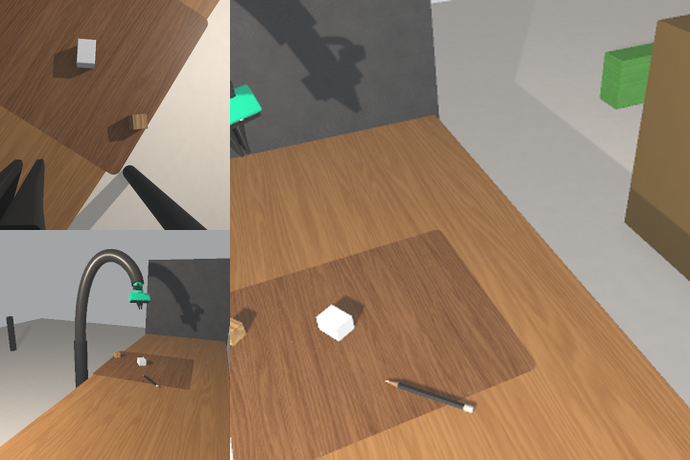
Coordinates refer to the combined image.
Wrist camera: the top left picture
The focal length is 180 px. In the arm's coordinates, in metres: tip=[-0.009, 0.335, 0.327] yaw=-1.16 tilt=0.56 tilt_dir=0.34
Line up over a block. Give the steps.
Block: at (138, 121)
Going straight down, the gripper lands at: (69, 134)
Offset right in the picture ~ 0.133 m
Offset up in the picture ~ 0.022 m
Picture right, in the arm's axes = (cos(yaw), sin(yaw)) = (cos(-1.16), sin(-1.16)) = (0.399, -0.917)
Picture up, in the arm's axes = (-sin(yaw), cos(yaw)) = (0.917, 0.399)
Move = offset right * picture right + offset up * picture up = 0.133 * (0.399, -0.917) + 0.022 * (0.917, 0.399) = (0.073, -0.113) m
Goal = tip + move = (-0.009, 0.335) + (0.073, -0.113) = (0.064, 0.222) m
Distance to move = sqrt(0.073**2 + (-0.113)**2) = 0.135 m
Already lined up (within 0.02 m)? 0.135 >= 0.02, so no
